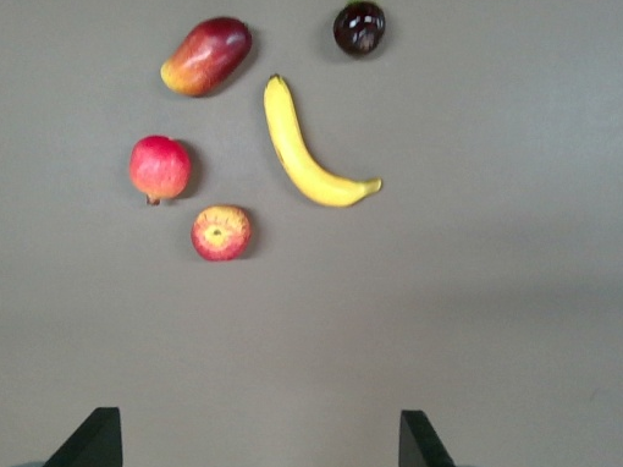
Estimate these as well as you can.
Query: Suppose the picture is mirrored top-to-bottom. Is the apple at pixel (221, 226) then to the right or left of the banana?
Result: Left
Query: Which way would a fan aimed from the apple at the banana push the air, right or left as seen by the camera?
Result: Right
